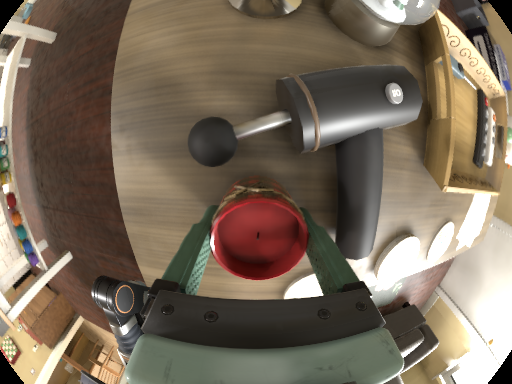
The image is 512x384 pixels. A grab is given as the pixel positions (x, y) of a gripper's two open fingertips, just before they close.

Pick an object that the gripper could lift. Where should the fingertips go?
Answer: [[299, 61], [322, 163]]

